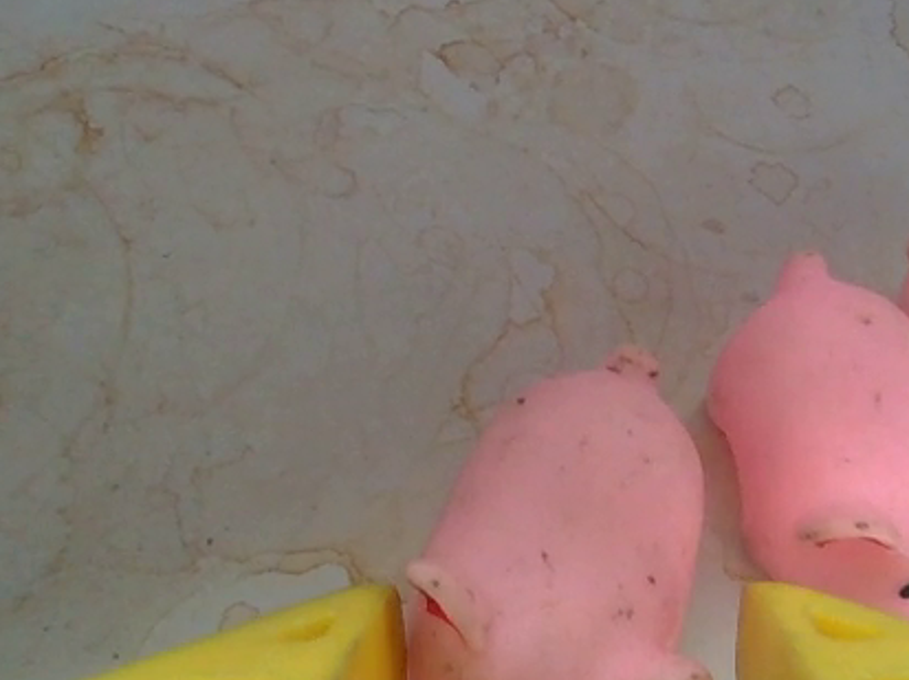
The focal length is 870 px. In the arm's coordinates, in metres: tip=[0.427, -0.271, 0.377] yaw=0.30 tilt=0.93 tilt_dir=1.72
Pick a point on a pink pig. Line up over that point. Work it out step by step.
Pink pig: pixel (555, 573)
Spot straight below the gripper: (571, 629)
Error right in the picture ≈ -0.003 m
Error up in the picture ≈ 0.004 m
Picture right, in the arm's axes = (cos(yaw), sin(yaw)) = (cos(0.30), sin(0.30)) = (0.955, 0.296)
Picture up, in the arm's axes = (-sin(yaw), cos(yaw)) = (-0.296, 0.955)
Move = error right × picture right + error up × picture up = -0.003 × (0.955, 0.296) + 0.004 × (-0.296, 0.955) = (-0.004, 0.003) m
New position = tip + move = (0.427, -0.271) + (-0.004, 0.003) = (0.423, -0.268) m
Length of the move = √((-0.004)² + 0.003²) = 0.005 m
Lined up before moving (within 0.02 m)? 0.005 < 0.02, so yes
